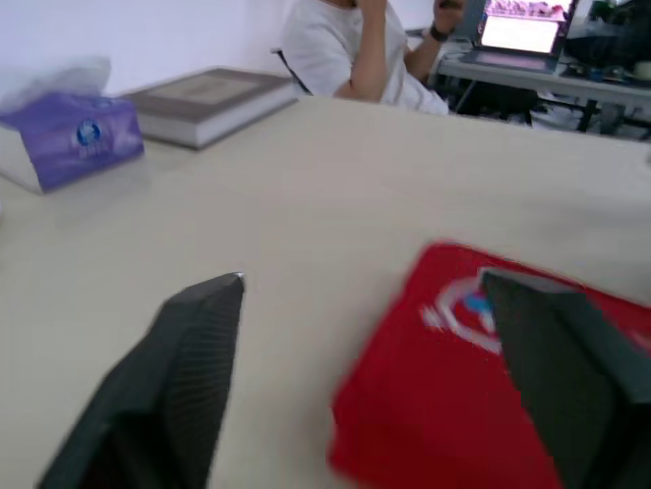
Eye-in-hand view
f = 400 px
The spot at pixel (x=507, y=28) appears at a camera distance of 132 centimeters.
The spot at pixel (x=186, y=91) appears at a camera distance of 56 centimeters.
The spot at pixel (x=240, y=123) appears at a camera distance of 54 centimeters.
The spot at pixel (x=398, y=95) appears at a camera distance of 106 centimeters.
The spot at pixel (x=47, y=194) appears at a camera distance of 36 centimeters.
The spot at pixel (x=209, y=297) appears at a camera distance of 8 centimeters.
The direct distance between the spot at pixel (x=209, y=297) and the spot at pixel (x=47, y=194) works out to 36 centimeters.
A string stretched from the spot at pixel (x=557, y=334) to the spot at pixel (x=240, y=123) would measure 53 centimeters.
